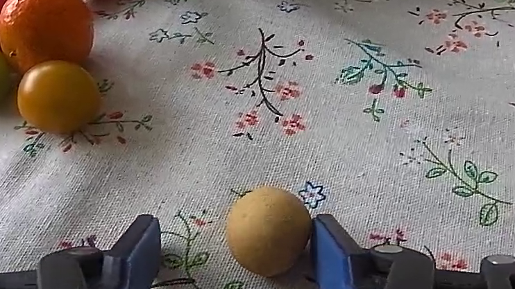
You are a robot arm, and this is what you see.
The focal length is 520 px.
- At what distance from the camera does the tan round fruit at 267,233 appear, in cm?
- 14 cm
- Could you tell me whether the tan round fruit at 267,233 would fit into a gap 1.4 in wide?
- yes
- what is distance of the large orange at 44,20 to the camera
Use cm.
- 19 cm
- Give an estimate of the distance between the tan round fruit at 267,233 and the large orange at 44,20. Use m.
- 0.12 m
